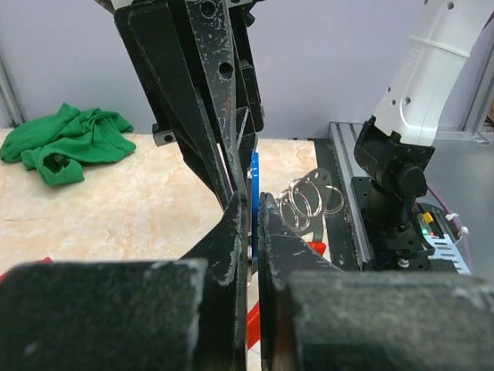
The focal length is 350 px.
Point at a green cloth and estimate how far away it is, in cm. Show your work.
Pixel: (61, 142)
Edge pixels: (24, 166), (122, 118)
Apparent size = sqrt((122 - 24)**2 + (166 - 118)**2) = 109 px
True size ~ 20.4 cm
Distance from the camera = focal length * true size / apparent size = 350 * 20.4 / 109 = 65.5 cm
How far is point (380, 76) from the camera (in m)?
0.716
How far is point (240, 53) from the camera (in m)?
0.225
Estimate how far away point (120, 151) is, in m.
0.655
